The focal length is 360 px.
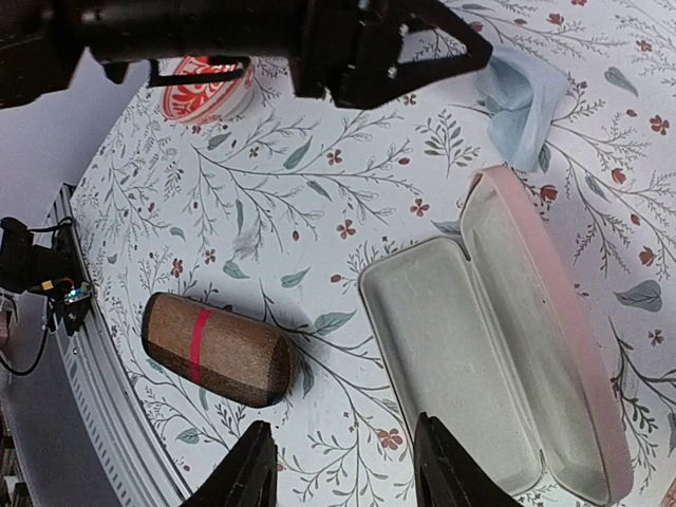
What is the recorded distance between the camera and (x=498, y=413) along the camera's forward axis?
18.1 cm

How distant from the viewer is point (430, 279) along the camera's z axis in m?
0.22

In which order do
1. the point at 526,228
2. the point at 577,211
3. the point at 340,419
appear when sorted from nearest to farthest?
the point at 526,228
the point at 577,211
the point at 340,419

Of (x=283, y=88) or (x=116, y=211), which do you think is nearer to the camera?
(x=283, y=88)

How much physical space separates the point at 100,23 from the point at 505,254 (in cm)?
21.2

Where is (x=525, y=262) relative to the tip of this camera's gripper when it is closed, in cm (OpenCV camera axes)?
(7.2, -4.8, 3.7)

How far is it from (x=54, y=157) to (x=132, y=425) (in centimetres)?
50.0

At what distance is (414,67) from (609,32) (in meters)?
0.21

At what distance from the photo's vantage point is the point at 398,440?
204mm

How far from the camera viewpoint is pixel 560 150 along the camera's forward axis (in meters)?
0.20

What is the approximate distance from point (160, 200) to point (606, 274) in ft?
1.36

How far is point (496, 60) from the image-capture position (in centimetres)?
22.1

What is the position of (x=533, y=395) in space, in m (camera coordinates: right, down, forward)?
(0.105, 0.078, 0.166)

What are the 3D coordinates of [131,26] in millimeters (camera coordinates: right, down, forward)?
(-93, -100, 121)

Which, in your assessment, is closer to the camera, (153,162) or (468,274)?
(468,274)

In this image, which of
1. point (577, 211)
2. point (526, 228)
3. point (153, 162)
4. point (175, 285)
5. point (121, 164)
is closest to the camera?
point (526, 228)

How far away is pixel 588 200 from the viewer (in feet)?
0.62

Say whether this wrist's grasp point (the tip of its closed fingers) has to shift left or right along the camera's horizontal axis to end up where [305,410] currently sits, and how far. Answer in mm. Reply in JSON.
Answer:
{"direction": "left", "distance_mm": 25}

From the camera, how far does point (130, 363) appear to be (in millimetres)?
326

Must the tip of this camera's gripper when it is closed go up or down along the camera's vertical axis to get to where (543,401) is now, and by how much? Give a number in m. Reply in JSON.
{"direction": "down", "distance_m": 0.026}

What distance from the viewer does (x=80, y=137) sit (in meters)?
0.52

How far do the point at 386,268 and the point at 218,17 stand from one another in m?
0.18

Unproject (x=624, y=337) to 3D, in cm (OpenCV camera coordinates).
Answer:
(16.7, 5.1, 16.2)

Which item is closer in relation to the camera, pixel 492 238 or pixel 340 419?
pixel 492 238

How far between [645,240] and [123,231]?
50.7cm

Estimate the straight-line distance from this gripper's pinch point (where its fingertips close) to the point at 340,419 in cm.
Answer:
14.3

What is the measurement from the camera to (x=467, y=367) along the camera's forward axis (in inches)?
7.73
